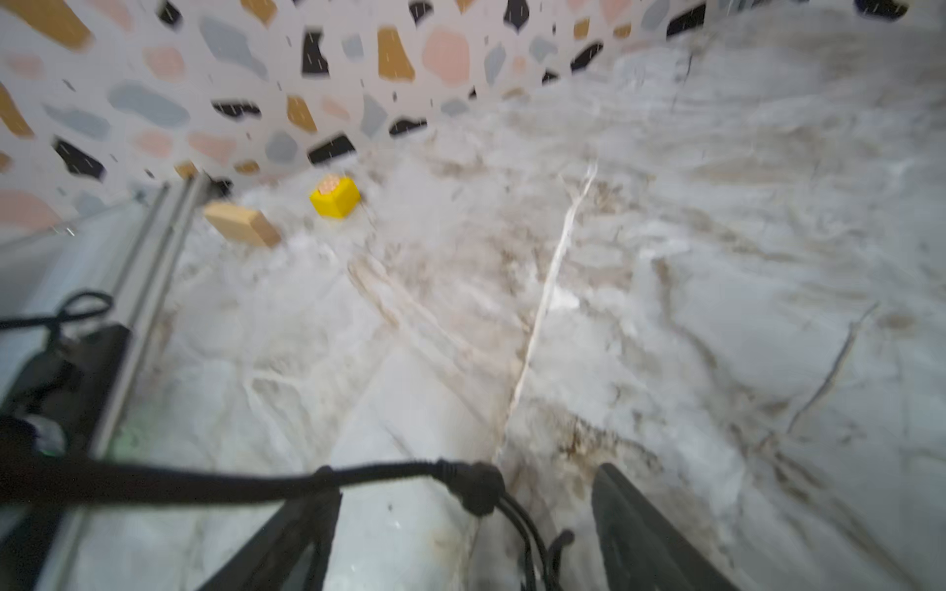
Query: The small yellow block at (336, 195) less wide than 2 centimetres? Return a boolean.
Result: false
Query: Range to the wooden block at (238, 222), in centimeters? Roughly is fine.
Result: 27 centimetres
